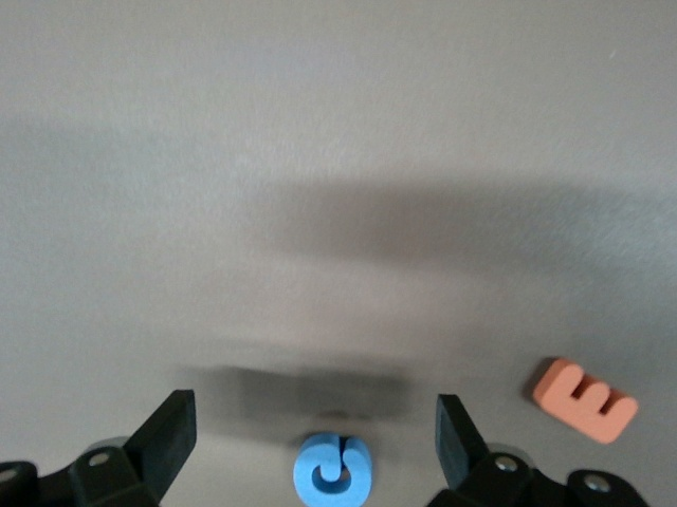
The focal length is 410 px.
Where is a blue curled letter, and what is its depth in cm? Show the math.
Pixel: (321, 464)
Edge pixels: (294, 470), (371, 470)
Size in the image = 371 - 294 = 77 px
Real size: about 3.2 cm
Depth = focal length * real size / size in the image = 410 * 3.2 / 77 = 17.0 cm
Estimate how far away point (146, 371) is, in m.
0.174
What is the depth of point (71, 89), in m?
0.161
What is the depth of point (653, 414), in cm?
15.9
